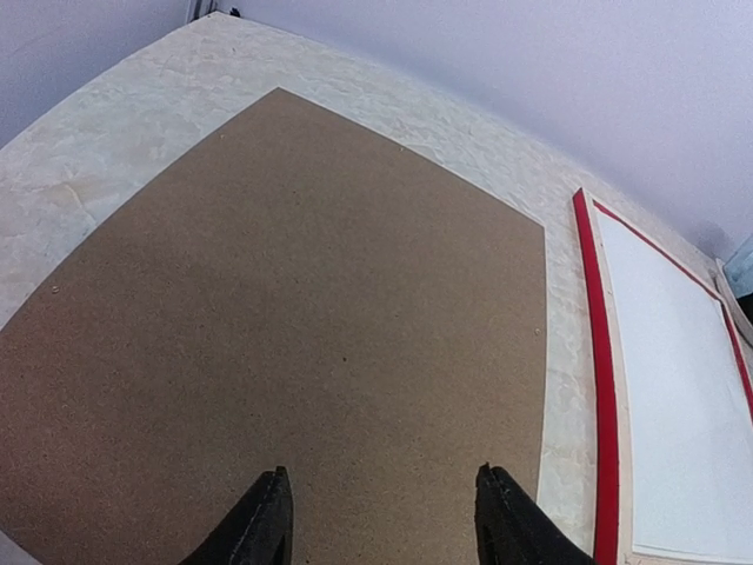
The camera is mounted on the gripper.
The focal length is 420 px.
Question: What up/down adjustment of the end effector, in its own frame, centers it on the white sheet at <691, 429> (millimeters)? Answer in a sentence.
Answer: For the arm to point straight at the white sheet at <691, 429>, its up/down shift in the gripper frame is 174 millimeters down.

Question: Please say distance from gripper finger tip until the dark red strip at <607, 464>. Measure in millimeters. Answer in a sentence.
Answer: The gap from the gripper tips to the dark red strip at <607, 464> is around 223 millimeters.

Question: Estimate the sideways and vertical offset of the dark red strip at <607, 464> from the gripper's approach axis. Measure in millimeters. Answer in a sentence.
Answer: To line the gripper up with the dark red strip at <607, 464> in its own frame, it should move 157 millimeters to the right and 128 millimeters down.

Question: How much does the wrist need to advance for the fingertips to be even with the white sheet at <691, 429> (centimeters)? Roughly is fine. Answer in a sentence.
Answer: The remaining forward travel before the fingers are even with the white sheet at <691, 429> is 15 centimeters.

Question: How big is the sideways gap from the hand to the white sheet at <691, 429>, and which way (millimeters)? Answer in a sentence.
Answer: For the fingers to line up with the white sheet at <691, 429>, the hand should shift 304 millimeters to the right.

